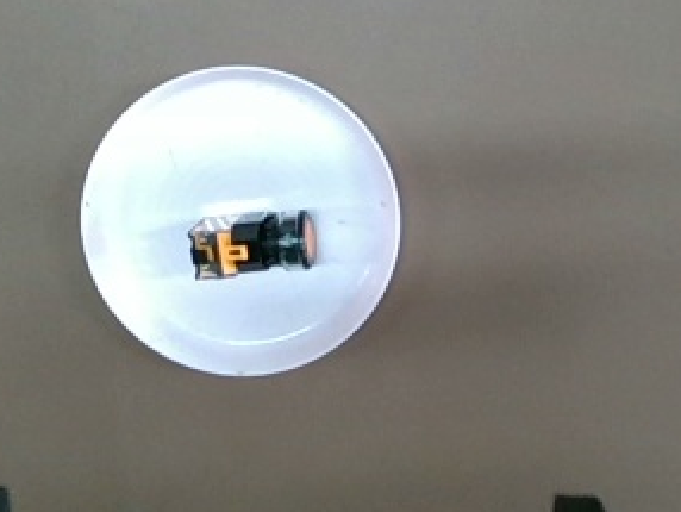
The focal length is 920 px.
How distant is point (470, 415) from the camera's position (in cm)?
58.2

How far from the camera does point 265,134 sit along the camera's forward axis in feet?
1.751

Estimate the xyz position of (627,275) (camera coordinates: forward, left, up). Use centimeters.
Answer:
(55.8, -17.4, -1.1)

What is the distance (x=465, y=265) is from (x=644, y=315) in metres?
0.115

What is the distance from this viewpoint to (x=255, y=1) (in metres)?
0.516

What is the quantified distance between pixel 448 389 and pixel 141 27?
0.285 metres

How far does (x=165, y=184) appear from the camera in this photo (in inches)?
21.33

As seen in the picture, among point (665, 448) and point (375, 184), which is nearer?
point (375, 184)

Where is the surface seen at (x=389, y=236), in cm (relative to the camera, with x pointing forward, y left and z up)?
(53.9, -2.8, 1.2)

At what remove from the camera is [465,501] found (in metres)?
0.597

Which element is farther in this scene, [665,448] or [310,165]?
[665,448]

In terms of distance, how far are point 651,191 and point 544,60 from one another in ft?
0.336

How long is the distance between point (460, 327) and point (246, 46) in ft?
0.695

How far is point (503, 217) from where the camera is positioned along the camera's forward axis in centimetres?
54.9

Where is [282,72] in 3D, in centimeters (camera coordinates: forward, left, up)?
(50.8, 3.3, 10.3)

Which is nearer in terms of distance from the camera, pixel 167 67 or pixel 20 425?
pixel 167 67

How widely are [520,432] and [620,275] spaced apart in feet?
0.382

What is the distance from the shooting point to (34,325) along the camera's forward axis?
568mm

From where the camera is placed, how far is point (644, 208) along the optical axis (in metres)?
0.547

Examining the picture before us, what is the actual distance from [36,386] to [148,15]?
23.9 centimetres

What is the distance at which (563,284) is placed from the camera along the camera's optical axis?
559mm
